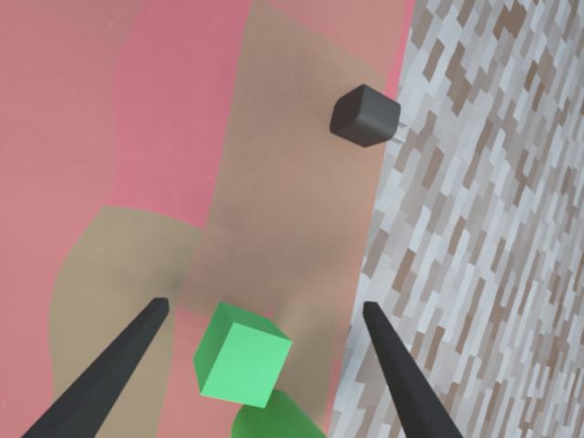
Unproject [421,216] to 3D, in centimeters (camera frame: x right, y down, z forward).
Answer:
(11.6, -0.2, 25.4)

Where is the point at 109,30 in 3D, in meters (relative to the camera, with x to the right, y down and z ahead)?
(-0.096, -0.100, 0.150)

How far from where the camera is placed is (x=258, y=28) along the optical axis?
0.603ft

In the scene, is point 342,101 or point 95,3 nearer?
point 95,3

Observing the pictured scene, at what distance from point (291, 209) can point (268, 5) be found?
13.6cm

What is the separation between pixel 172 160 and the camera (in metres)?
0.164

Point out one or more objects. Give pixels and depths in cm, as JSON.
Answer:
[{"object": "block", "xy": [240, 356], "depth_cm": 14.7}, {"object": "charger", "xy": [367, 118], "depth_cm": 17.8}]

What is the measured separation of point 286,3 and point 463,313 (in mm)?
311

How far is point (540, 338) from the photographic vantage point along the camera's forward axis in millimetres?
347

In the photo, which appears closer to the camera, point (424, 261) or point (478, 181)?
point (424, 261)

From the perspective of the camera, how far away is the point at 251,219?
186mm

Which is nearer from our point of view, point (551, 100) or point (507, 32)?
point (507, 32)

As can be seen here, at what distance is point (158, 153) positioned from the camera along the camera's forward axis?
6.34 inches

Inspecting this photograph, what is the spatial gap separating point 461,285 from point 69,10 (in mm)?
355

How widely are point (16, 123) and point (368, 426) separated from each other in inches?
12.15

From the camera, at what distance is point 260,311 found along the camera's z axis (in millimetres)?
190

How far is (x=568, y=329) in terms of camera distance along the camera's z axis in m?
0.376

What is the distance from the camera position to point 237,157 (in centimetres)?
18.1
